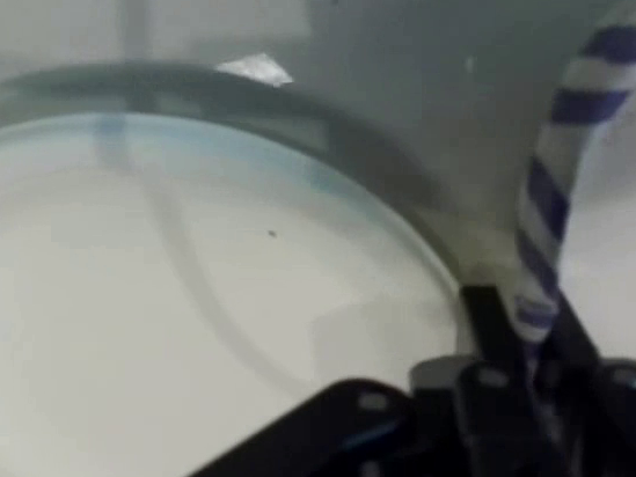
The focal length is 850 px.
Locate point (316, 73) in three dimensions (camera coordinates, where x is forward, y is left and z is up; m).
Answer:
(0.162, 0.000, 0.031)

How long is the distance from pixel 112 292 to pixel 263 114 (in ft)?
0.182

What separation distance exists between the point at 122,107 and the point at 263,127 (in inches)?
1.08

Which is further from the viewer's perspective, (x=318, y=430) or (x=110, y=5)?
(x=110, y=5)

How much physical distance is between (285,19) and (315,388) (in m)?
0.091

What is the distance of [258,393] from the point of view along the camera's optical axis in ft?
0.678

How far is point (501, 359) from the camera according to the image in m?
0.135

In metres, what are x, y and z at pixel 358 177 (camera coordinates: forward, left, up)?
(0.174, -0.008, 0.012)

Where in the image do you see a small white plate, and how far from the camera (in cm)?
(128, 305), 19.3 cm

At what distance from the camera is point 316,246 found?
18.1cm

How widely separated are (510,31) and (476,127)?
0.79 inches

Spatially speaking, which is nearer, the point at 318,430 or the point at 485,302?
the point at 318,430

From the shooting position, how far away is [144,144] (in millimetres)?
163

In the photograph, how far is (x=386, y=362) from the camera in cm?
20.0

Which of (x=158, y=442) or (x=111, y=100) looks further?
(x=158, y=442)

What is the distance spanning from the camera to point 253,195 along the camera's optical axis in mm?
173

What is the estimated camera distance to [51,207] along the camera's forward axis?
178 mm

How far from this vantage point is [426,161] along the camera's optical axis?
0.172 metres
